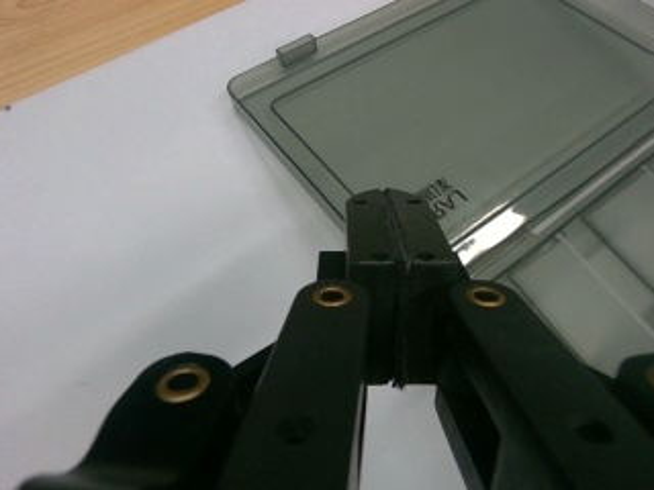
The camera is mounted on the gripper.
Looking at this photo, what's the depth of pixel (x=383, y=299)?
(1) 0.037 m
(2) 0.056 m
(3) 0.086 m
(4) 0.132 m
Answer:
3
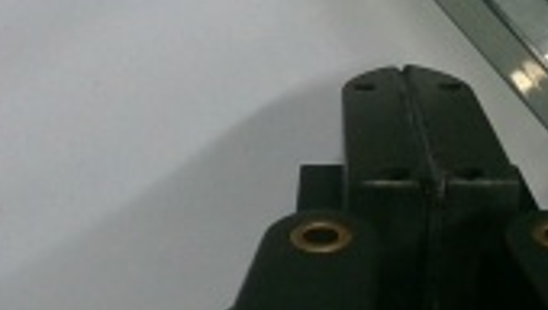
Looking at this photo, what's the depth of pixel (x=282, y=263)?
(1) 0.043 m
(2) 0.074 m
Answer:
2
